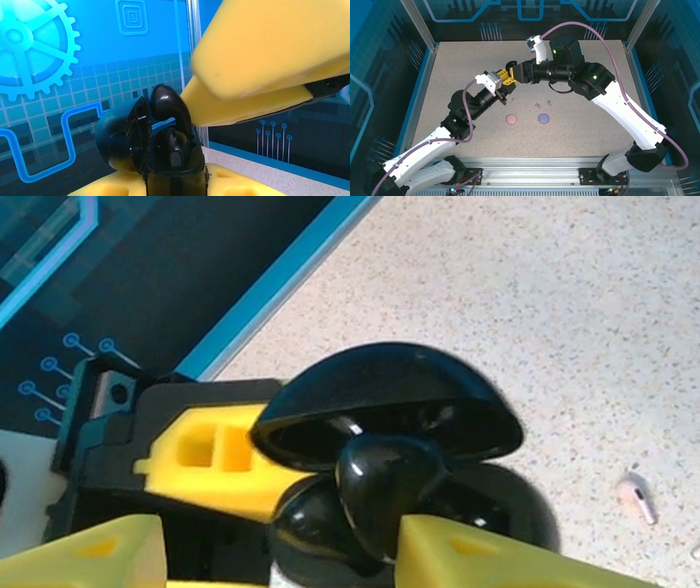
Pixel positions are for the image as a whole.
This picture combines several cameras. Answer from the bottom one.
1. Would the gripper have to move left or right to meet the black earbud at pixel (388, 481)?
Right
